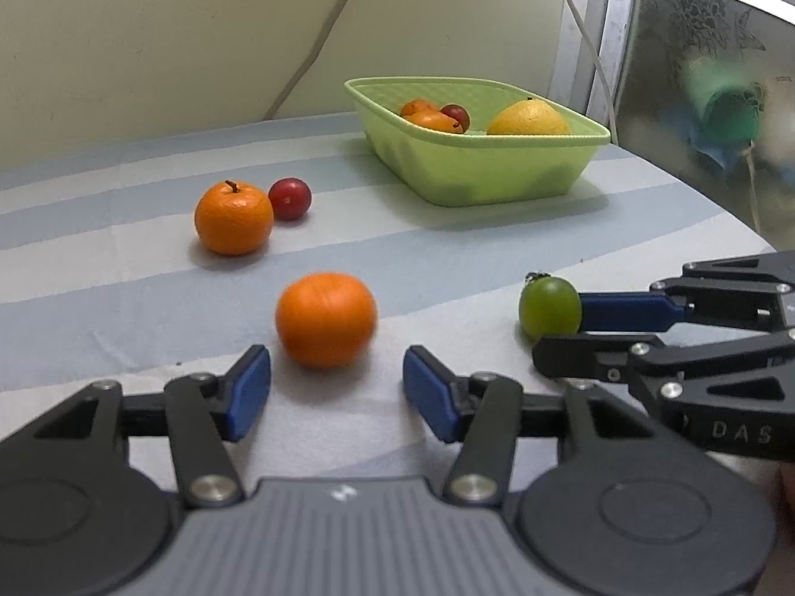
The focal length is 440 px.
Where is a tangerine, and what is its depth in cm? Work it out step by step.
Pixel: (235, 211)
Opposite edges: (194, 214), (273, 223)
Size in pixels = √((273 - 194)² + (223 - 214)²) = 80 px
Physical size ≈ 4.2 cm
Depth = focal length × physical size / size in pixels = 440 × 4.2 / 80 = 23.1 cm
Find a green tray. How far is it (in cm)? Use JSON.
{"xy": [452, 168], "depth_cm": 25.9}
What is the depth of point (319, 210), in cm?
27.5
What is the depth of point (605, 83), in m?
0.413
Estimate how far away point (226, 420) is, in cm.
9.8
